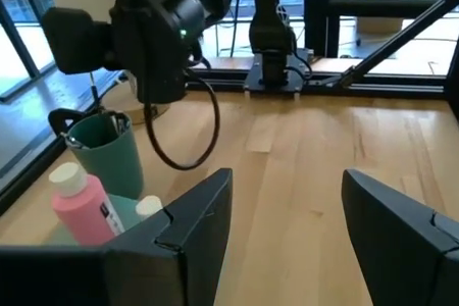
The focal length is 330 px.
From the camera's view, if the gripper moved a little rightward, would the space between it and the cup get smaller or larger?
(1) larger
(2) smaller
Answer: (1) larger
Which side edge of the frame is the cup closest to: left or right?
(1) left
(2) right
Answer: (1) left
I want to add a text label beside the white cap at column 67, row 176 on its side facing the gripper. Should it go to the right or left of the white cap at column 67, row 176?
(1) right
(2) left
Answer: (1) right
